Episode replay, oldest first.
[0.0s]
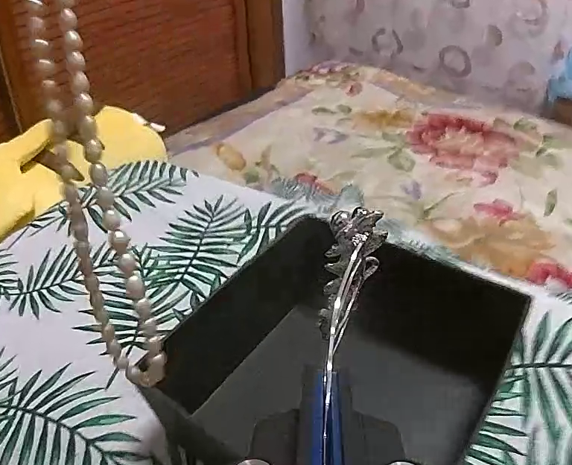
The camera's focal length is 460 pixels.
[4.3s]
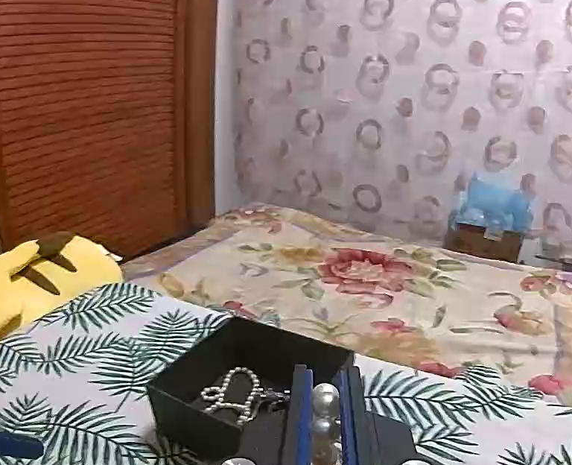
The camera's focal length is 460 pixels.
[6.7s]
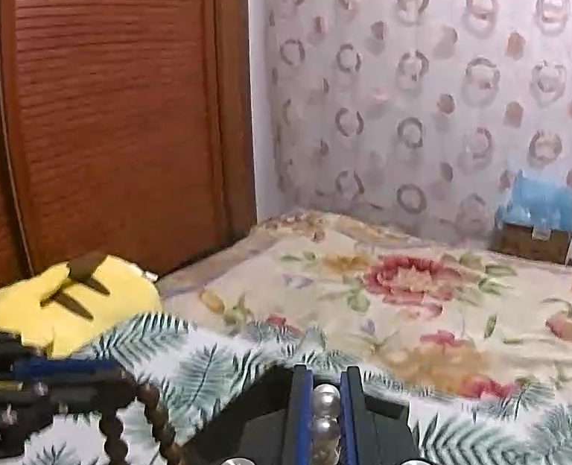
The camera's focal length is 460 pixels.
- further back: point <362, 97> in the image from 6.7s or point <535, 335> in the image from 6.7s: point <362, 97> in the image from 6.7s
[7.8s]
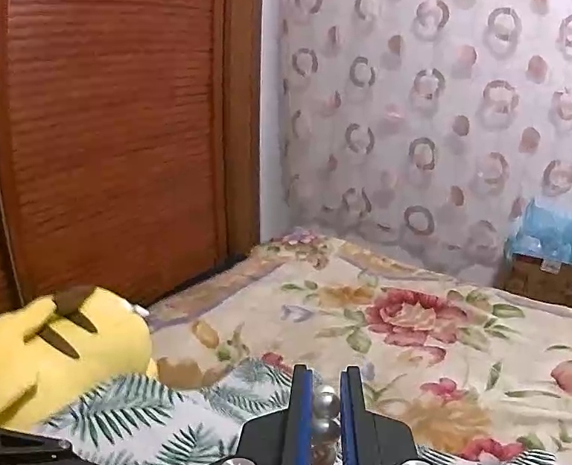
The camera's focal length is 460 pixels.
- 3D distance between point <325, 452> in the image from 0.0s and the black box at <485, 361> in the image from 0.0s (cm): 15.0
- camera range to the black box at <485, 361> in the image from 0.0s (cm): 20.3
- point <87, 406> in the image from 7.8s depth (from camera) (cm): 48.1
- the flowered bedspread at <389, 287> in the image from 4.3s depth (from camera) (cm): 123.6
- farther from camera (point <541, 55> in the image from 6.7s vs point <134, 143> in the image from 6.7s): point <541, 55> in the image from 6.7s
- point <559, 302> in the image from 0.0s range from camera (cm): 24.7
